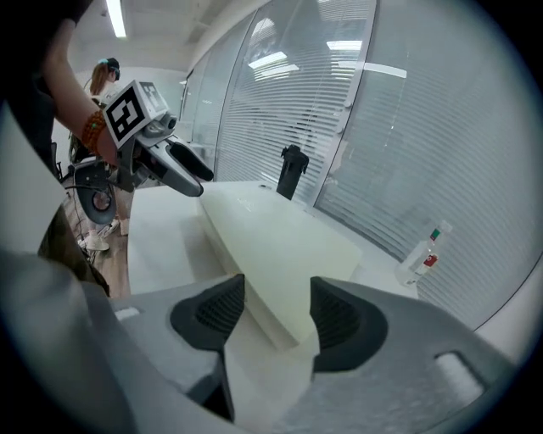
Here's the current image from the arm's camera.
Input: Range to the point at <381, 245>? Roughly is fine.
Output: Approx. 38 cm
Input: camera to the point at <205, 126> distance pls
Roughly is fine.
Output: Approx. 121 cm
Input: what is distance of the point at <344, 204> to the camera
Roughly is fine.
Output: Approx. 46 cm
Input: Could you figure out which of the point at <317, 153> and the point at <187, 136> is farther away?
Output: The point at <187, 136>
